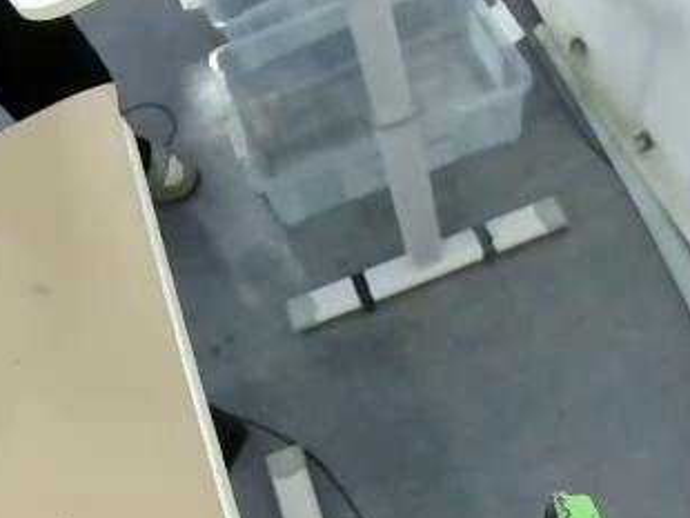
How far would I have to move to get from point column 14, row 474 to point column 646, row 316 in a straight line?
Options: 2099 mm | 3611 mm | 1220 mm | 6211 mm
1220 mm

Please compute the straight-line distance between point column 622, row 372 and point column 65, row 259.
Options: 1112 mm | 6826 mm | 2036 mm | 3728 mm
1112 mm

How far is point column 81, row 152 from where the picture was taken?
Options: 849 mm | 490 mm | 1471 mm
490 mm

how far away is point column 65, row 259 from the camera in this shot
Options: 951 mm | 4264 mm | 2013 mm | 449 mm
449 mm

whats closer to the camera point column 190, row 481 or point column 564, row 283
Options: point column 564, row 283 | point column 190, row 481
point column 190, row 481

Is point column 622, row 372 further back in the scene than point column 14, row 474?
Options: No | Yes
Yes

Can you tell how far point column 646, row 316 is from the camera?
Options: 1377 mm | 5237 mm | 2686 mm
1377 mm

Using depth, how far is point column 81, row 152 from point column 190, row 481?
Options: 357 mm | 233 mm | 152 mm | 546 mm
233 mm

